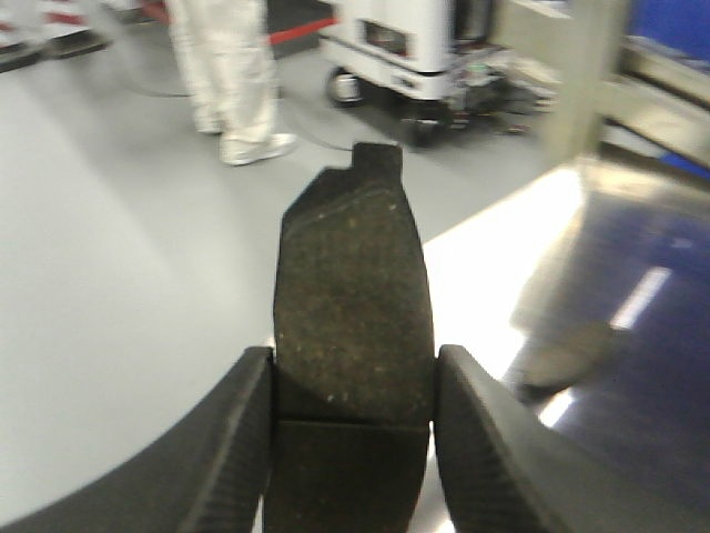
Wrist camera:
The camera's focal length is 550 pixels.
From where the picture was taken, the table at (x=666, y=255) is about 50.5 cm away.
As the crow flies, the spot at (x=373, y=229) to the table at (x=666, y=255) is 47.9 cm.
The camera is separated from the spot at (x=127, y=257) by 180.3 cm.
